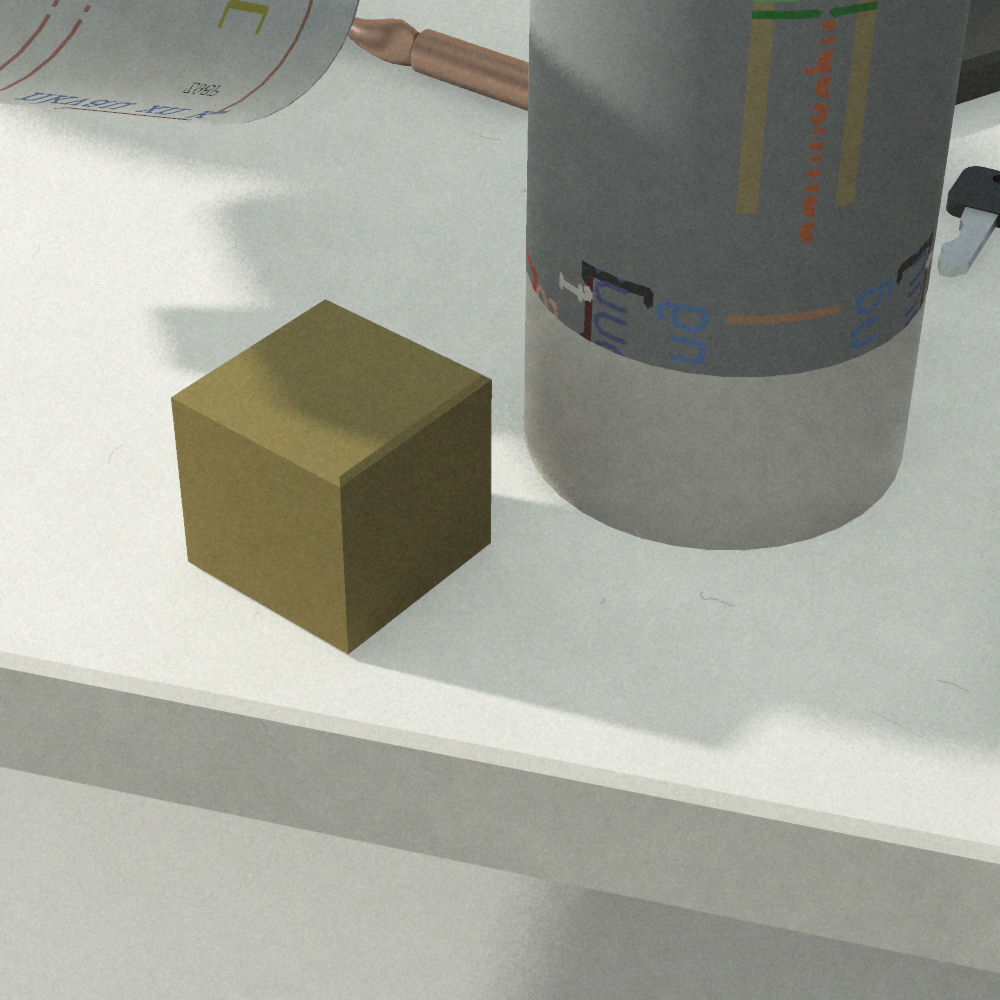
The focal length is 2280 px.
Between the cube at pixel column 335, row 472 and the spot at column 270, row 84, the one more in the foreground is the cube at pixel column 335, row 472.
Between the spot at column 707, row 26 and the spot at column 886, row 399, the one more in the foreground is the spot at column 707, row 26.
The vector from the spot at column 931, row 741 to the cube at pixel column 335, row 472 has a length of 0.111 meters.
